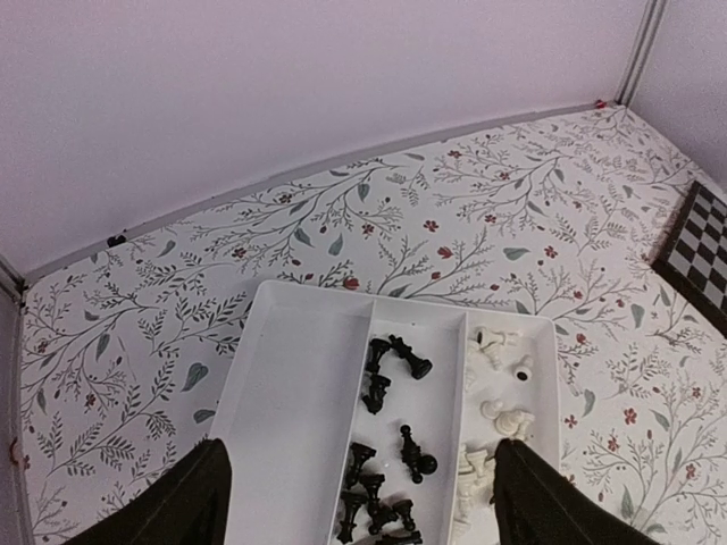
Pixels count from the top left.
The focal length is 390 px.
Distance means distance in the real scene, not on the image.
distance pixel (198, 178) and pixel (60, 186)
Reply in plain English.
Just about 18 centimetres.
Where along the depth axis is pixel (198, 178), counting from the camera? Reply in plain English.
The camera is 45 centimetres from pixel (198, 178).
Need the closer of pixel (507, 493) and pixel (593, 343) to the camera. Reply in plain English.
Pixel (507, 493) is in front.
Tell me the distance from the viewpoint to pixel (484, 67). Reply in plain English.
I'd say 50 centimetres.
